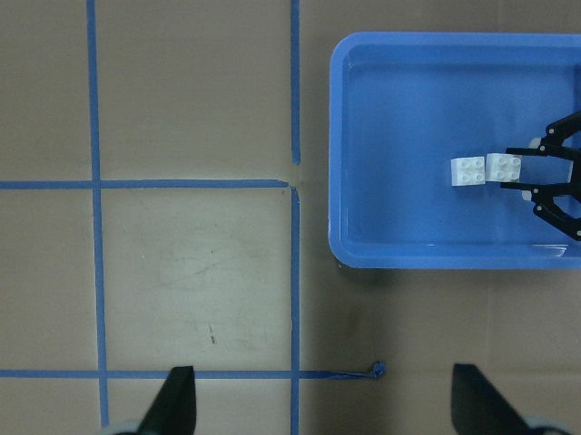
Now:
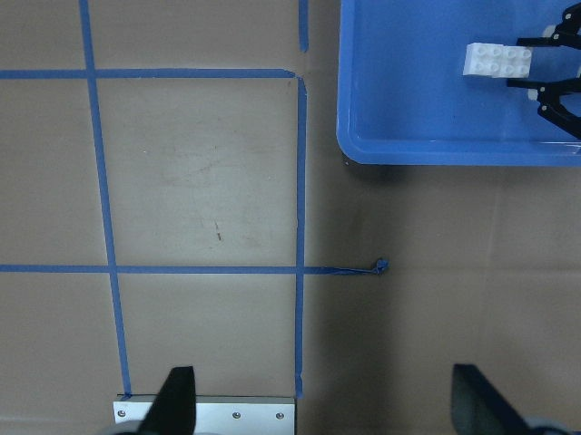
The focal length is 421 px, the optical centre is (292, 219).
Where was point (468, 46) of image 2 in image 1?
[452, 161]
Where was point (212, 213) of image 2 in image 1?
[207, 316]
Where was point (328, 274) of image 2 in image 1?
[324, 378]
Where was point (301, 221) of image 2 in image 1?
[296, 324]
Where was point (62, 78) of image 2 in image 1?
[68, 188]
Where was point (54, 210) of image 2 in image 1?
[48, 314]
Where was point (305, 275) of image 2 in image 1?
[300, 380]
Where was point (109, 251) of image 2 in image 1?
[100, 355]
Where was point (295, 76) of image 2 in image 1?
[288, 186]
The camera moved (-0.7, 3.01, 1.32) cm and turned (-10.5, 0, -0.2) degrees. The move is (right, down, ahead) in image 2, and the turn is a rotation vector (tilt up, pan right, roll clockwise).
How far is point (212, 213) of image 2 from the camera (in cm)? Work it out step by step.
Match in image 1: (207, 316)
Lens distortion: small
With the camera's turn undone = (207, 316) rotated by (10.5, 0, 0.2) degrees = (209, 237)
Disparity in y = 237 - 213 = 24 px
Pixels from centre = 237 - 219 = 18 px
Depth = (focal length * move down - pixels from centre * move ahead) / disparity = (421 * 3.01 - 18 * 1.32) / 24 = (1267.21 - 23.76) / 24 = 1243.45 / 24 = 51.8 cm
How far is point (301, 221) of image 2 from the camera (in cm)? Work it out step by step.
Match in image 1: (296, 324)
Lens distortion: small
With the camera's turn undone = (296, 324) rotated by (10.5, 0, 0.2) degrees = (296, 245)
Disparity in y = 245 - 221 = 24 px
Pixels from centre = 245 - 219 = 26 px
Depth = (focal length * move down - pixels from centre * move ahead) / disparity = (421 * 3.01 - 26 * 1.32) / 24 = (1267.21 - 34.32) / 24 = 1232.89 / 24 = 51.4 cm
